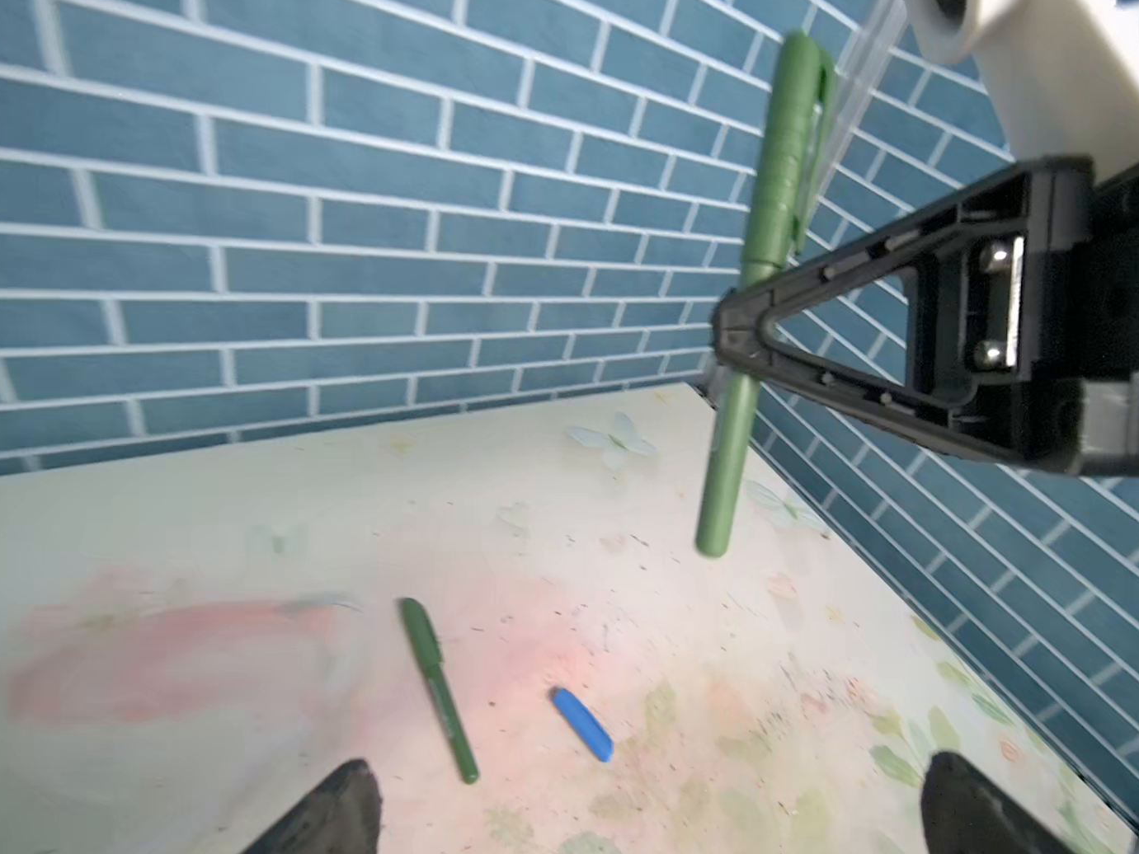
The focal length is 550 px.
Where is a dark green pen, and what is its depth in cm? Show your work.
Pixel: (416, 624)
Edges: (408, 598), (474, 781)
Apparent span = √((474 − 408)² + (781 − 598)²) = 195 px
Physical span ≈ 13.8 cm
Distance = focal length × physical span ÷ apparent span = 550 × 13.8 ÷ 195 = 38.9 cm
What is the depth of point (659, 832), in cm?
38.8
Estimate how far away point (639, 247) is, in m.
0.65
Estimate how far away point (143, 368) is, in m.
0.42
